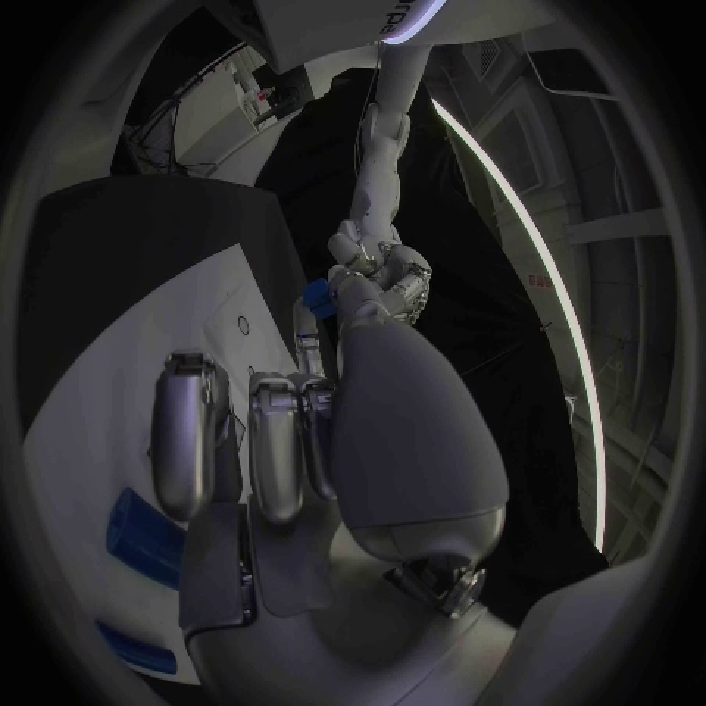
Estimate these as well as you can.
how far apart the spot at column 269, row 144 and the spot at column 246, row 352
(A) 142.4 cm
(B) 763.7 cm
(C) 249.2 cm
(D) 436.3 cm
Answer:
A
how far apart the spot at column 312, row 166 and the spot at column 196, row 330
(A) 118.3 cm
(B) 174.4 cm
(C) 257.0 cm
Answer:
A
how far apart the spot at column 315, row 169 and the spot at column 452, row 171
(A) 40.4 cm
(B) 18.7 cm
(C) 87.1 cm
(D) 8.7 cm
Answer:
C
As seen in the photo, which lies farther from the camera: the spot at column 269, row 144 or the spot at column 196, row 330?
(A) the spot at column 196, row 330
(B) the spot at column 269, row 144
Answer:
B
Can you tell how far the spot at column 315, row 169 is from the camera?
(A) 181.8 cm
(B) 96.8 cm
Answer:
B
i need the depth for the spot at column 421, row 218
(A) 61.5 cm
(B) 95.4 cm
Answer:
B
